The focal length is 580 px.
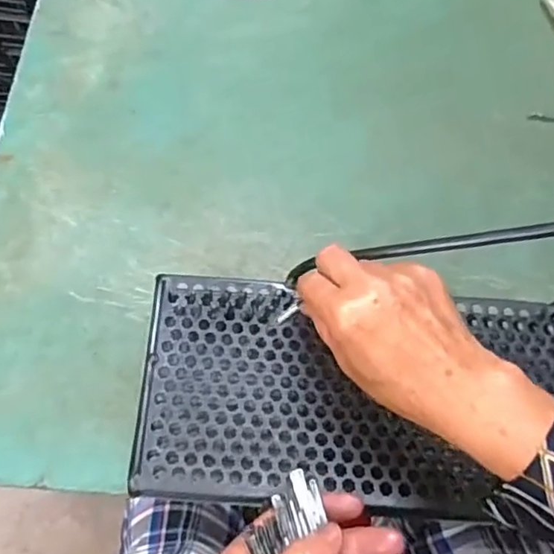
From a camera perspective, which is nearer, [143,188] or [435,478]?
[435,478]

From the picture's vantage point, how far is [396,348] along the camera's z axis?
0.315 metres

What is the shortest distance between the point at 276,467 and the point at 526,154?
396 millimetres

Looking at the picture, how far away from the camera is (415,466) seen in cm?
38.6

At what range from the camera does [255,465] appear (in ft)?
1.222

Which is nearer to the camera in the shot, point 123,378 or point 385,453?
point 385,453

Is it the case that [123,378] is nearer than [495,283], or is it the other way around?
[123,378]

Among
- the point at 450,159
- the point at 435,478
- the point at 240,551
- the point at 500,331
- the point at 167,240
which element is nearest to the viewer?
the point at 240,551

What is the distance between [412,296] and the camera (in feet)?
1.061

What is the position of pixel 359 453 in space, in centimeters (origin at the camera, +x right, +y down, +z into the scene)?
(5.2, 11.2, 38.4)

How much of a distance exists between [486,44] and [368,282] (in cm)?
41.6

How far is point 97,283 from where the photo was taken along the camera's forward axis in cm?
47.2

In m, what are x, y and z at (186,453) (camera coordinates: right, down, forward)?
(-0.057, 0.110, 0.368)

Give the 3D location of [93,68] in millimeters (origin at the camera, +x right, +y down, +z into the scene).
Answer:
(-182, -206, 553)

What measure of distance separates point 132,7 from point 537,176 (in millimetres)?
441

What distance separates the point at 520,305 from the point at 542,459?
0.541ft

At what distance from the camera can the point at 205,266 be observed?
49.2cm

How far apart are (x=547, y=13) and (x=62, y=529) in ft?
3.373

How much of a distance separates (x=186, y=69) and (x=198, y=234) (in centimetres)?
17.6

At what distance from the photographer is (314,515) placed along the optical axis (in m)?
0.334

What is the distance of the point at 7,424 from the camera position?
1.394 feet

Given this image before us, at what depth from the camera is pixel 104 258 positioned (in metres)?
0.482

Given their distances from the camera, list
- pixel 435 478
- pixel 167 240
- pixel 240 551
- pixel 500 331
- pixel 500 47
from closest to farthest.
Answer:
pixel 240 551, pixel 435 478, pixel 500 331, pixel 167 240, pixel 500 47
